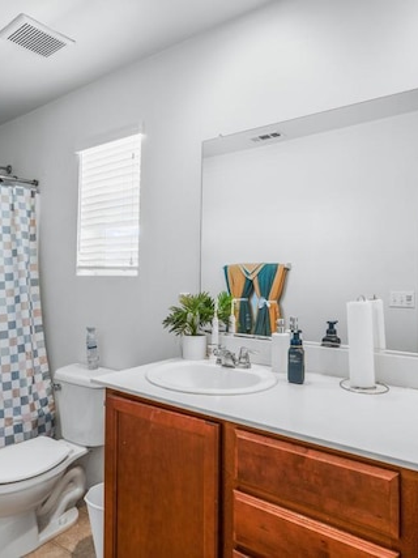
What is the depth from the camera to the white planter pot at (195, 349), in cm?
178.7
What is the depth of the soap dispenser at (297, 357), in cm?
140.2
